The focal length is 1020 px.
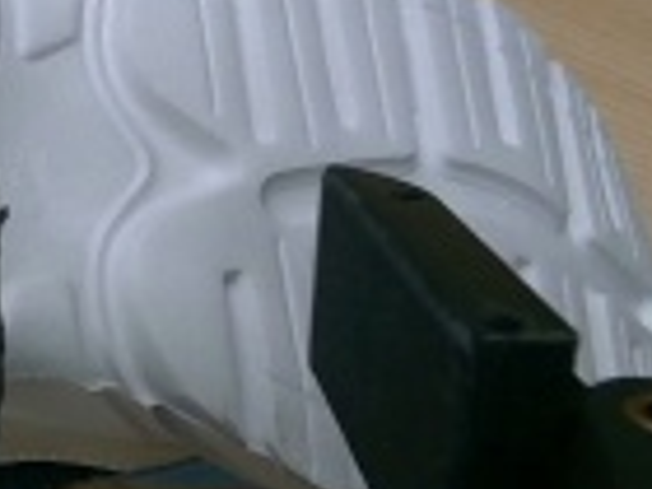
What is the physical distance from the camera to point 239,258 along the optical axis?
0.128 m

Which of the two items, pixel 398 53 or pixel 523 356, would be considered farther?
pixel 398 53

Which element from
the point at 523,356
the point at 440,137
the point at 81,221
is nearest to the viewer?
the point at 523,356

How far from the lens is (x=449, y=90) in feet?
0.530

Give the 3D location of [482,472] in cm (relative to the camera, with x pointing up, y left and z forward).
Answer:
(-1.6, -1.0, 7.8)

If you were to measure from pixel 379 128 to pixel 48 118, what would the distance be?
4.8 centimetres

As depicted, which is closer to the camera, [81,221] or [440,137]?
[81,221]

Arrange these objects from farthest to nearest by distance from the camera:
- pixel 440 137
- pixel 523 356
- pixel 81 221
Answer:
pixel 440 137 → pixel 81 221 → pixel 523 356

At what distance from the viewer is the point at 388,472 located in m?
0.088

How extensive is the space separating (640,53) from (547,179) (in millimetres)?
105

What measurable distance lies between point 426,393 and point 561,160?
0.110 metres

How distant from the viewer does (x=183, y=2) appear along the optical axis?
0.132 m

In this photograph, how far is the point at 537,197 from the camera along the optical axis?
17.4 centimetres

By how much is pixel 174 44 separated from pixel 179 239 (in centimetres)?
2.5

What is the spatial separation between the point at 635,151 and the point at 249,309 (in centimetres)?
15.4

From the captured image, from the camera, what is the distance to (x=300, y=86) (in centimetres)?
13.9

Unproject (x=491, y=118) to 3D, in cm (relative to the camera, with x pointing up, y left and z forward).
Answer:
(2.0, -2.5, 16.9)

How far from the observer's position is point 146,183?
123mm

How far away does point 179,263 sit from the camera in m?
0.123

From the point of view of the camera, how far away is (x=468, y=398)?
76 millimetres

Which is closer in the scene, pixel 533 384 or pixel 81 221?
pixel 533 384

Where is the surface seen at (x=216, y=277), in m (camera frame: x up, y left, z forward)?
(-0.004, 0.014, 0.126)
